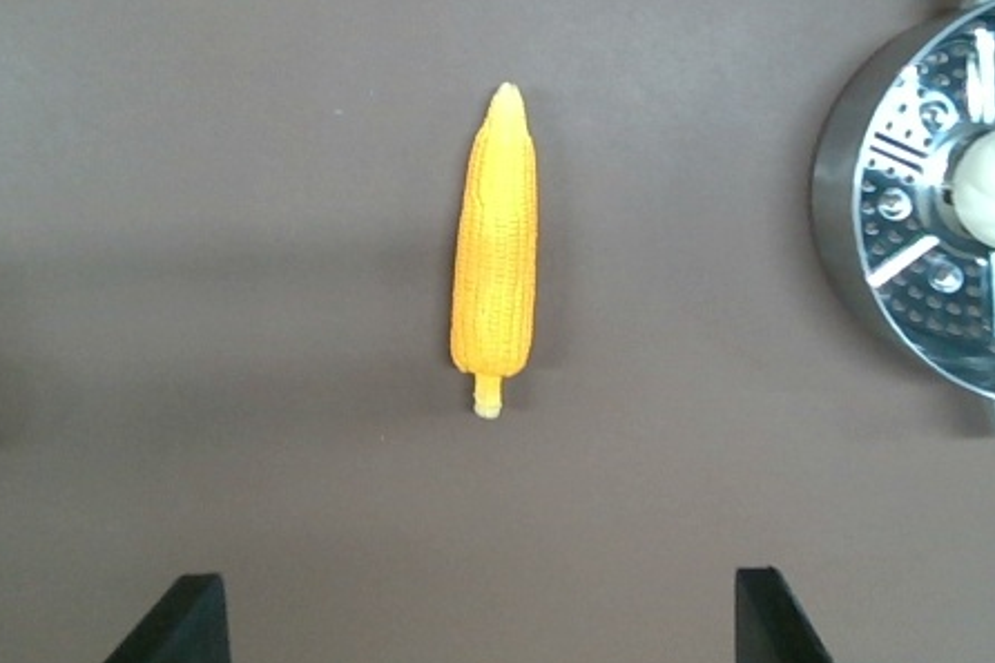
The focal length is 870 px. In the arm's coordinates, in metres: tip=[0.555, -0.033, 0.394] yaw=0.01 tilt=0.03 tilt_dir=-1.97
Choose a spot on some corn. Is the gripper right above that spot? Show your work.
Corn: at (494, 293)
Going straight down, the gripper lands at: (524, 280)
Gap right in the picture ≈ -0.018 m
Gap up in the picture ≈ -0.007 m
Picture right, in the arm's axes = (cos(yaw), sin(yaw)) = (cos(0.01), sin(0.01)) = (1.000, 0.010)
Picture up, in the arm's axes = (-sin(yaw), cos(yaw)) = (-0.010, 1.000)
Move = gap right × picture right + gap up × picture up = -0.018 × (1.000, 0.010) + (-0.007) × (-0.010, 1.000) = (-0.018, -0.007) m
Goal = tip + move = (0.555, -0.033) + (-0.018, -0.007) = (0.537, -0.040) m
Distance to move = √((-0.018)² + (-0.007)²) = 0.019 m
Lined up (within 0.02 m)? 0.019 < 0.02, so yes
